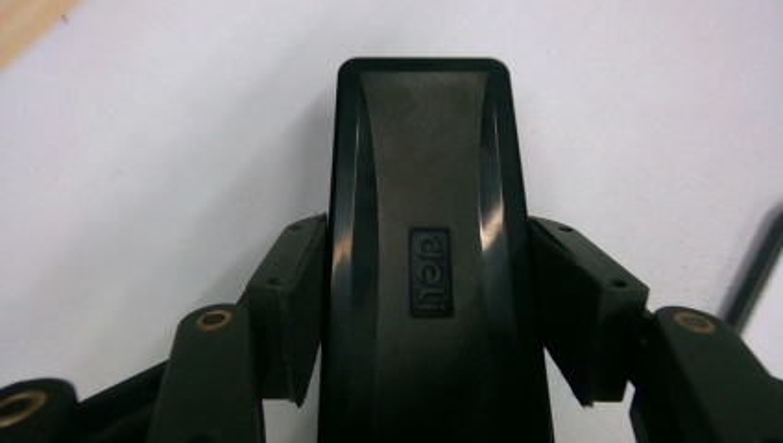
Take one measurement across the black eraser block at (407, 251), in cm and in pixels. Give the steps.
Real span ≈ 4.1 cm
Endpoints: (331, 251), (527, 251)
Span in pixels = 527 − 331 = 196 px
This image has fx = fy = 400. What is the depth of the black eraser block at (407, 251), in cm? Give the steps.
Depth = focal length × real span ÷ span in pixels = 400 × 4.1 ÷ 196 = 8.4 cm
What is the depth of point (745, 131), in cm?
14.0
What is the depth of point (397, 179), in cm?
8.7
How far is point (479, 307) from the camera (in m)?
0.080
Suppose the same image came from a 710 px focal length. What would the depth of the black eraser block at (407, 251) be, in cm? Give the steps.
Depth = focal length × real span ÷ span in pixels = 710 × 4.1 ÷ 196 = 14.9 cm
